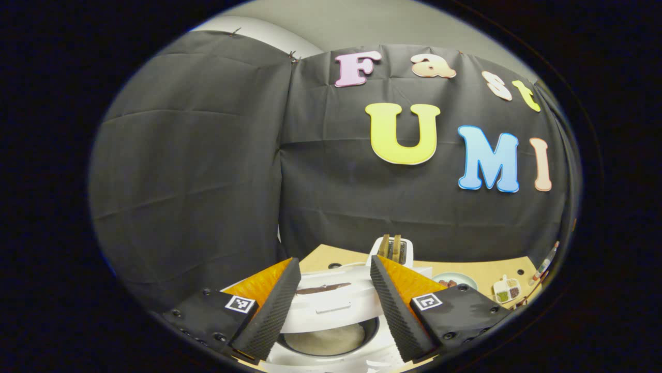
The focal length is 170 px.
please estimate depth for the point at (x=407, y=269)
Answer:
Approx. 0.105m.
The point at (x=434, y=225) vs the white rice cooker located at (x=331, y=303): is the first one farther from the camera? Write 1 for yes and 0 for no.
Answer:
1
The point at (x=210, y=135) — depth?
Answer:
Approx. 0.562m.
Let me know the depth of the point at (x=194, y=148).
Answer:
Approx. 0.505m.
